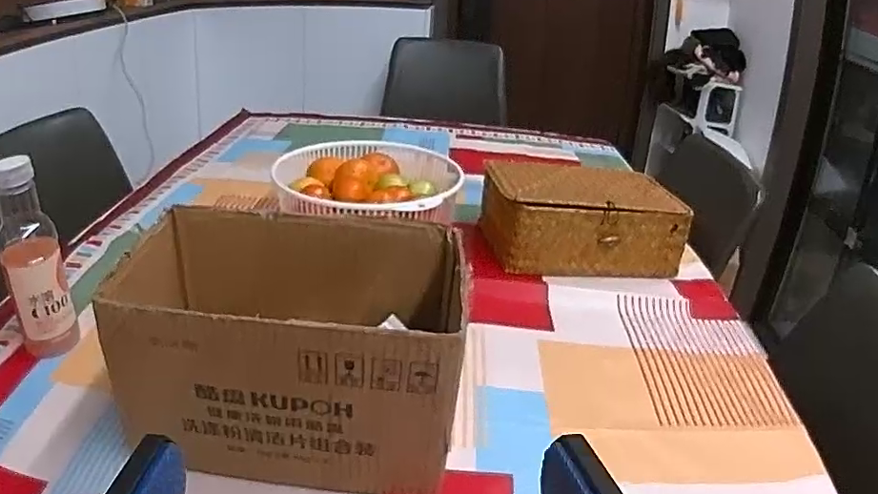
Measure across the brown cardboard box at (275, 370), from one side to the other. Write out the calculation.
True size ≈ 20.1 cm
Edges: (266, 480), (288, 216)
Apparent size = √((288 - 266)² + (480 - 216)²) = 265 px
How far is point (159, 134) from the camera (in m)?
1.901
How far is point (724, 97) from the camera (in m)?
1.867
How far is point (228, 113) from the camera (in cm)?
218.6
